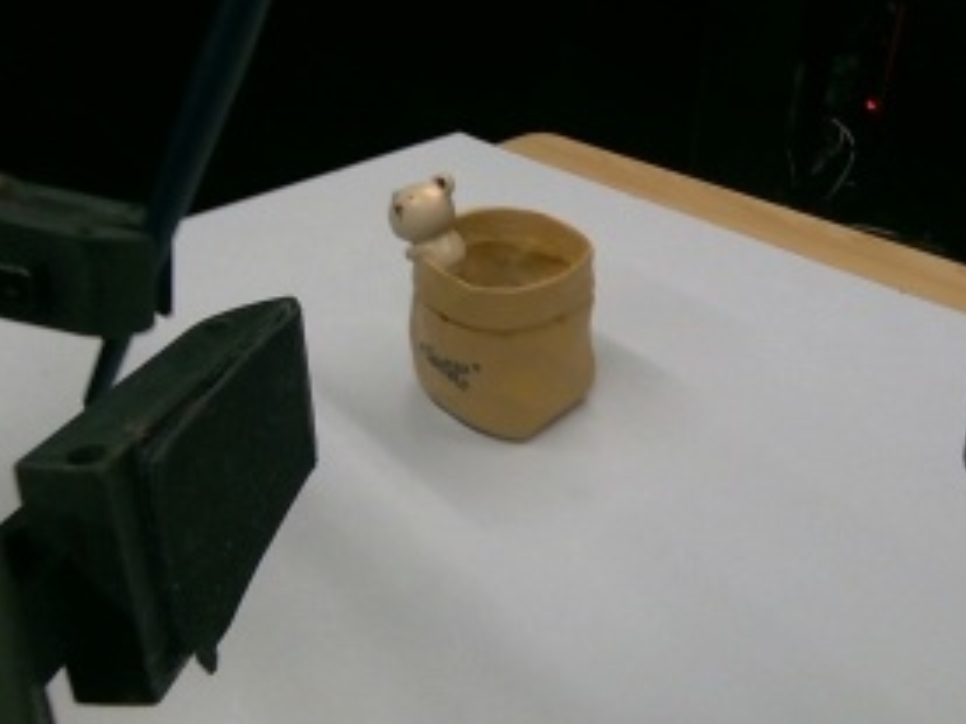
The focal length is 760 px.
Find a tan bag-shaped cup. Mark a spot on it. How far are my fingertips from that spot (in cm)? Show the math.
Where the fingertips would meet: pixel (632, 348), depth ≈ 11.2 cm
Tan bag-shaped cup: pixel (498, 316), depth ≈ 29.3 cm
Ahead = object depth - fingertip depth = 29.3 - 11.2 = 18.1 cm
Right of the fingertips ≈ -3.7 cm
Down from the fingertips ≈ -0.2 cm
Distance = sqrt(ahead^2 + right^2 + down^2) = sqrt(18.1^2 + (-3.7)^2 + (-0.2)^2) = 18.5 cm
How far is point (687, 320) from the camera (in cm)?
40.6
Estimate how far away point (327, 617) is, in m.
0.252
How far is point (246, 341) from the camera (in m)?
0.079
